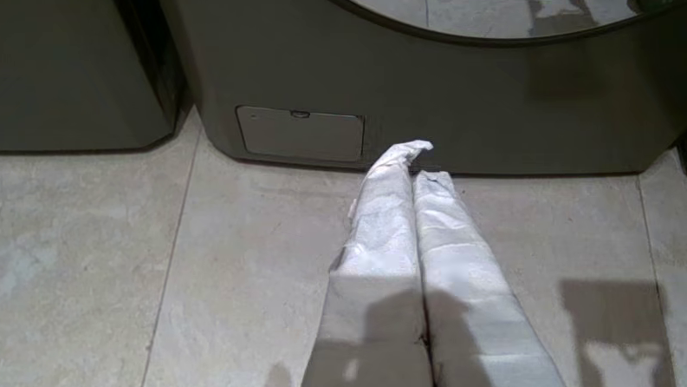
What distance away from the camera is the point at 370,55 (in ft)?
2.039

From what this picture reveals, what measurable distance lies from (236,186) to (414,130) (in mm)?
284

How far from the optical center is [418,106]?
69.6 cm

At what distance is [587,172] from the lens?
83.4 centimetres

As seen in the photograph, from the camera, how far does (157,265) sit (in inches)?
30.84

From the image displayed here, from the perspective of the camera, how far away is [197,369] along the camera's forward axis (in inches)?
28.24

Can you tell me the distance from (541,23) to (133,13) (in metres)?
0.457

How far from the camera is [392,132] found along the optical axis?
747 mm

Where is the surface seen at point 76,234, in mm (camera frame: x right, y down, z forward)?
(-378, 58, 802)

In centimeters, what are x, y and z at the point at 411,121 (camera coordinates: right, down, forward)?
(8.6, -9.3, 72.2)

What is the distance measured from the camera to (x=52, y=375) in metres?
0.711

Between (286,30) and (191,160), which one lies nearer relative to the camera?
(286,30)

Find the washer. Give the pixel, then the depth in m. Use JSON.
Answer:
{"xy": [411, 94], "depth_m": 0.676}

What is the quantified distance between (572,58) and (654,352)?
0.414m

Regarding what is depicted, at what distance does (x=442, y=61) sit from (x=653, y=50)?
227mm

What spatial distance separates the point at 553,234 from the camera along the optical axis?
0.812 metres

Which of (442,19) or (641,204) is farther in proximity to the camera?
(641,204)
